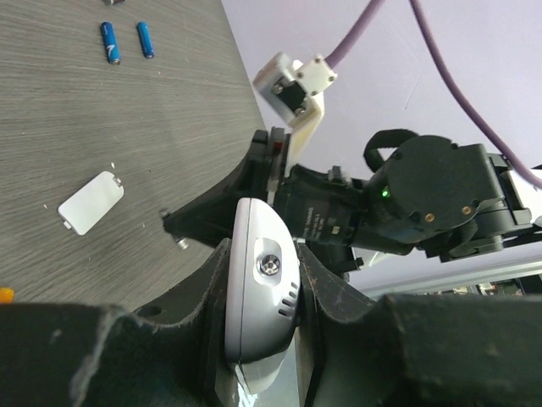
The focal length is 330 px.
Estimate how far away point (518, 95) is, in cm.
67.0
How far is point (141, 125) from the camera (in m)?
0.353
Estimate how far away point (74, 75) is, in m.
0.286
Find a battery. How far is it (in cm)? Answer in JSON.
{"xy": [110, 41], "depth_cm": 33.1}
